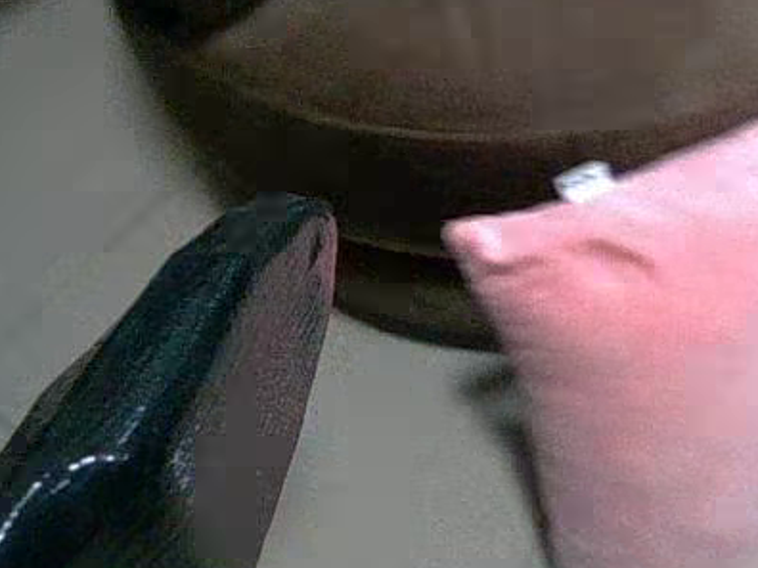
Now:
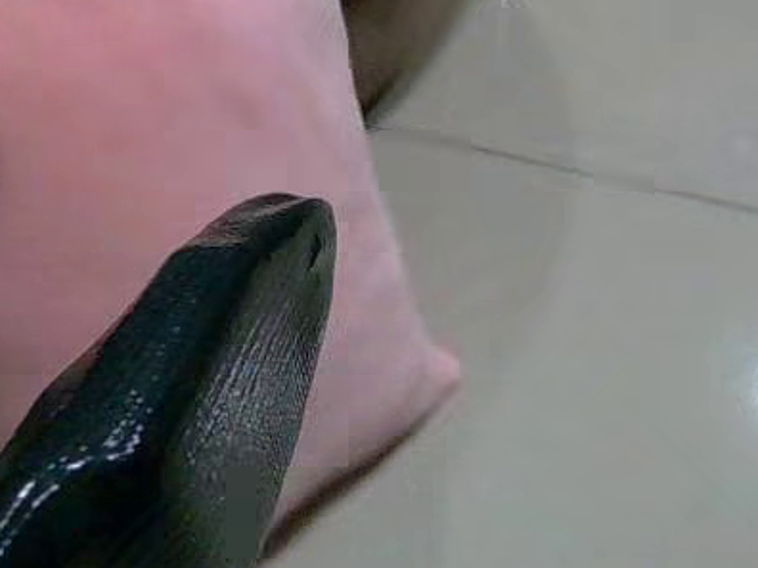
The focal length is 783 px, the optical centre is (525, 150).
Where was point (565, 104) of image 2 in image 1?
out of view
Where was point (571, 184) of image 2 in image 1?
out of view
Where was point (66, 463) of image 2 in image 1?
on the gripper
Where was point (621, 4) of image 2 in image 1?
out of view
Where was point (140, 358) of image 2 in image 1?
on the gripper
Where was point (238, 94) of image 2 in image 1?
out of view
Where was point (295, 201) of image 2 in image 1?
on the gripper
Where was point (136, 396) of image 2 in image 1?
on the gripper
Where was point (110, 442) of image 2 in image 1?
on the gripper
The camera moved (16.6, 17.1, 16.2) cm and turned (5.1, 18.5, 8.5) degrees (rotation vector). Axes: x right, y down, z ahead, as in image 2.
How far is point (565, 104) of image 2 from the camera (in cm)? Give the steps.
Same point in image 1: out of view, so can't triangulate
Depth by eye ≈ 80.5 cm
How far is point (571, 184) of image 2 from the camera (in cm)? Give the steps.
Same point in image 1: out of view, so can't triangulate
Depth by eye ≈ 72.7 cm
